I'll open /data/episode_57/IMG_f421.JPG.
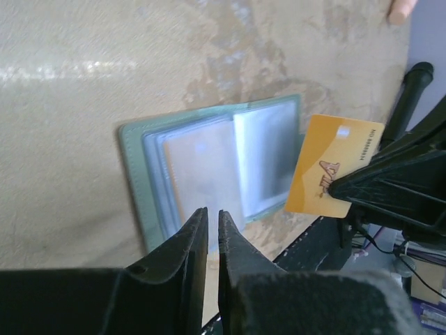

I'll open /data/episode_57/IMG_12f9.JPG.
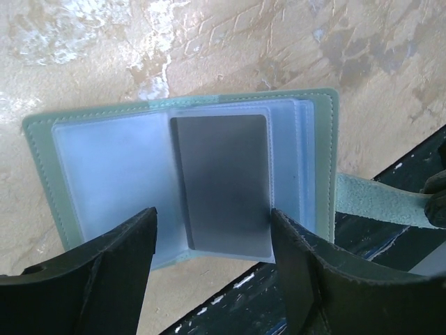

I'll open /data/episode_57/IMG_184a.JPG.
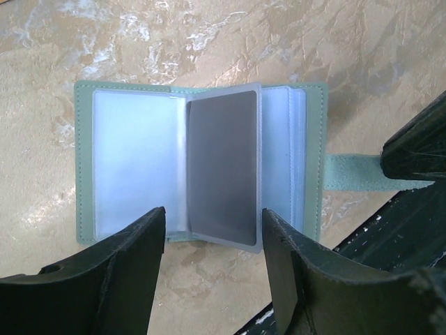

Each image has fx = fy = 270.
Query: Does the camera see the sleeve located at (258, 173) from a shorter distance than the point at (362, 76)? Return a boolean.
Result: true
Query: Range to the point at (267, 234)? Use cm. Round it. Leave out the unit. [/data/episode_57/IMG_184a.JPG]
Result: 13
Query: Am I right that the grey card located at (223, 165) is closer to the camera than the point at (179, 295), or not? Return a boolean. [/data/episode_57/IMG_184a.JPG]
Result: true
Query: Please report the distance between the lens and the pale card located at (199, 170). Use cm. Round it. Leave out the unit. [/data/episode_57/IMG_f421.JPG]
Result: 18
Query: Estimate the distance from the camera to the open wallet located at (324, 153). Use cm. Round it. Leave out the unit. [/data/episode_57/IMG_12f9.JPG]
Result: 13
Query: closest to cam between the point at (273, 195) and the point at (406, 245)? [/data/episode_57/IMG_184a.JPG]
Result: point at (273, 195)
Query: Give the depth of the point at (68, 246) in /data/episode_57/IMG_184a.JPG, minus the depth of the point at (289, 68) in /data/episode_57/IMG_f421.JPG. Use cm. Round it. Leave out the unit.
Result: -8
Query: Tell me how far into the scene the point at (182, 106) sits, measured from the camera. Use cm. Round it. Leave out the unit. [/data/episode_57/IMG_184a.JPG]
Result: 18
